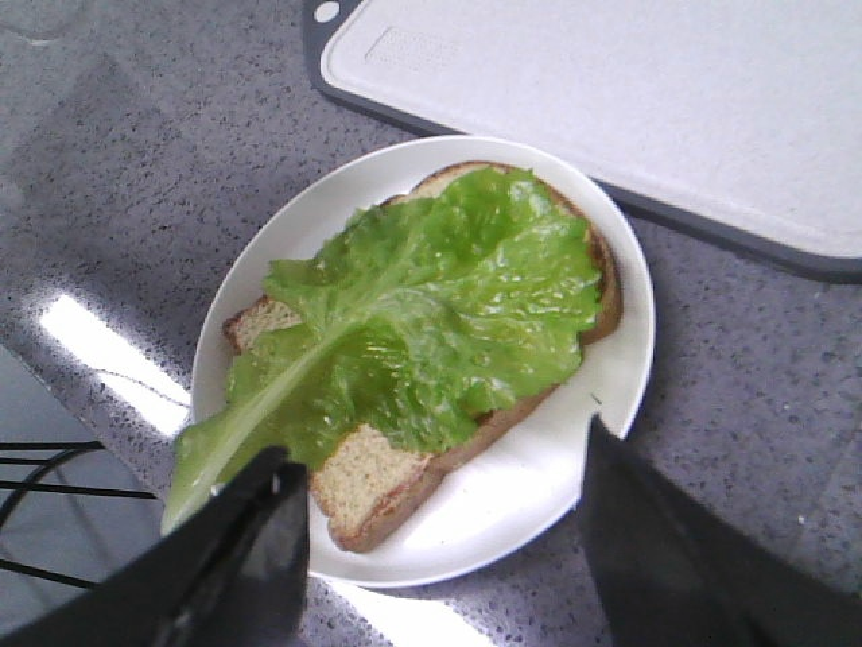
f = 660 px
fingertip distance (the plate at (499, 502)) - 0.117m
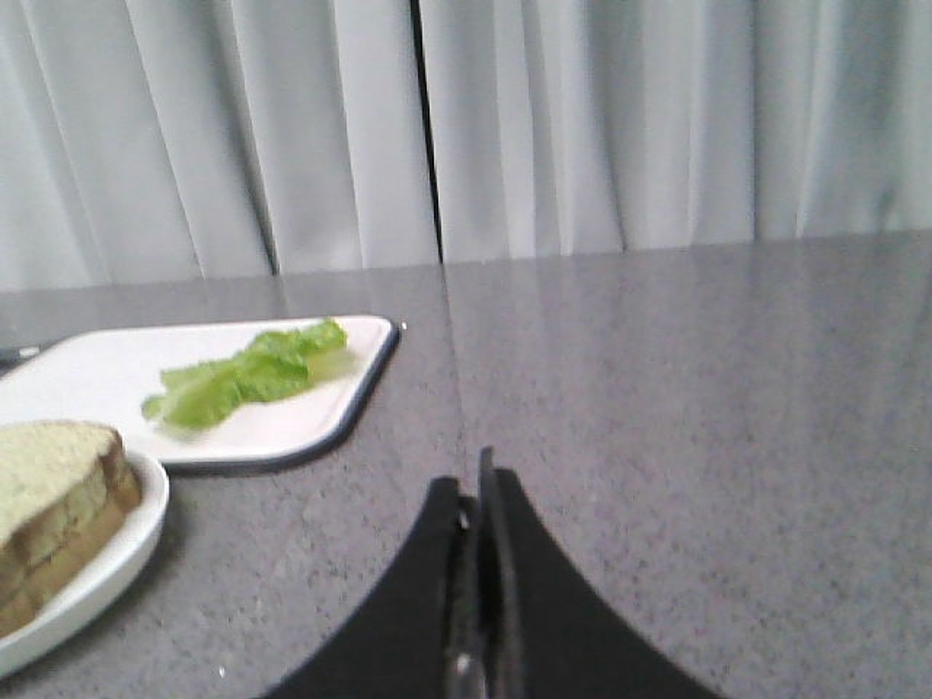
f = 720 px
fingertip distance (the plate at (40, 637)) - 0.245m
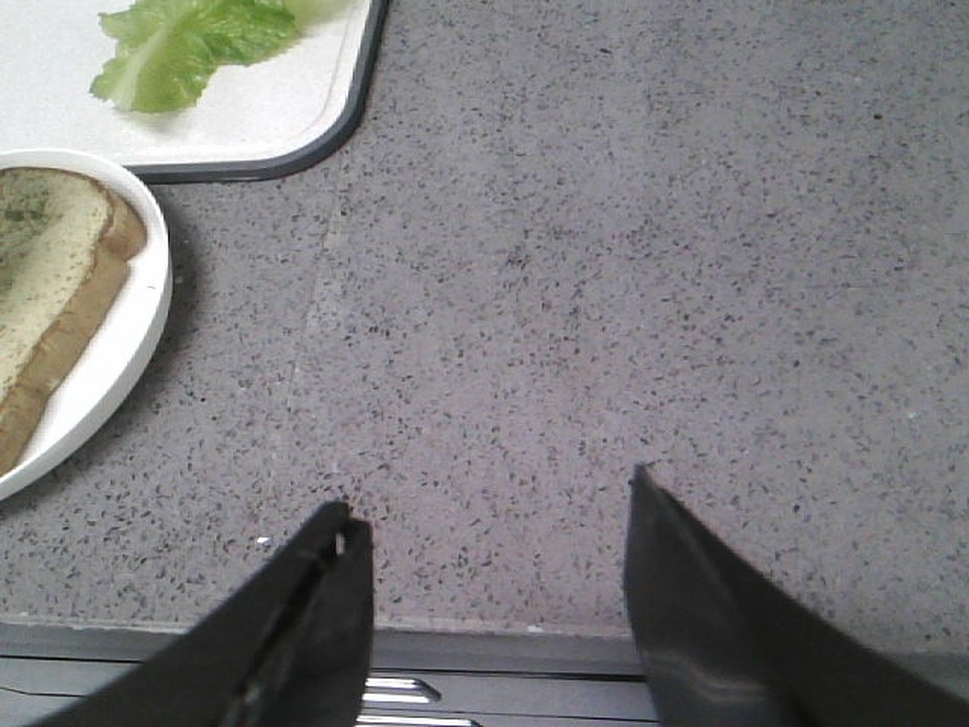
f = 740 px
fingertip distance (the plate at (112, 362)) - 0.231m
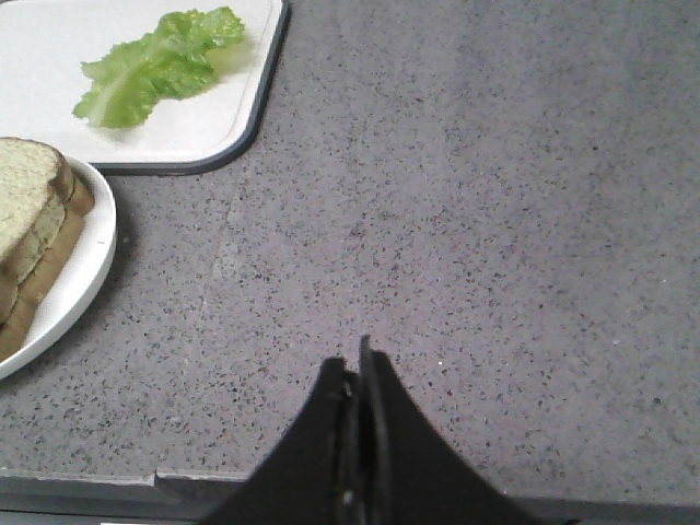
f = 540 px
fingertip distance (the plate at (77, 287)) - 0.254m
